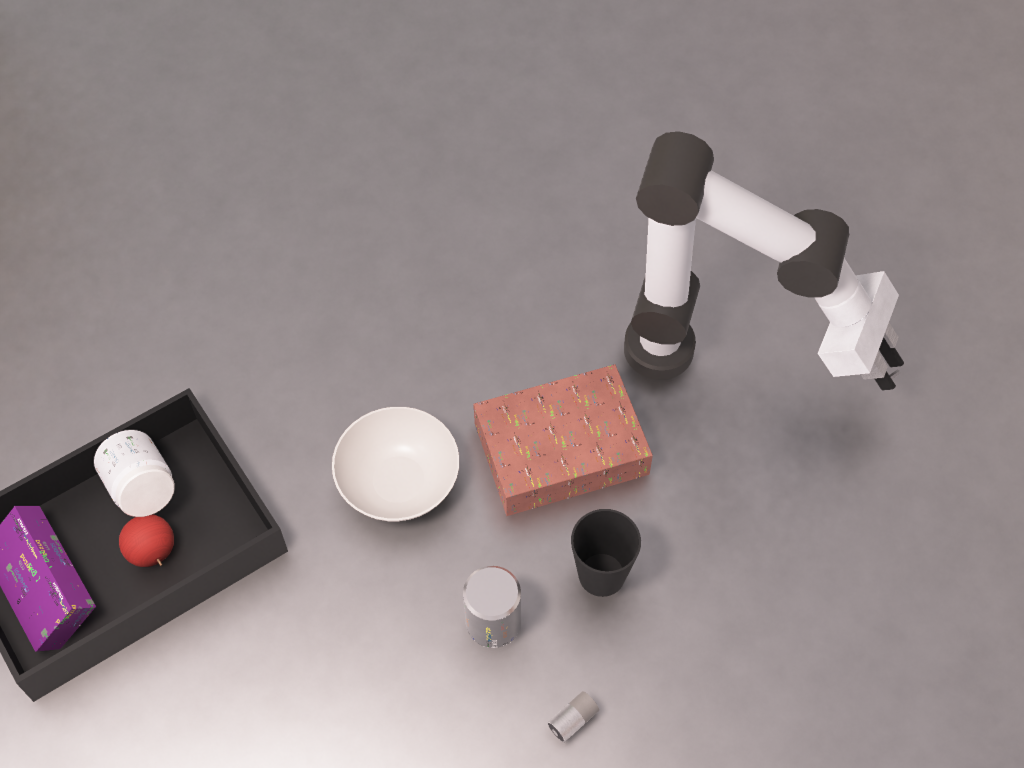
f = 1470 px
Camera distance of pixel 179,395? 2.06 m
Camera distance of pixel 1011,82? 2.43 m
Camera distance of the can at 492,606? 1.86 m
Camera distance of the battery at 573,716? 1.87 m
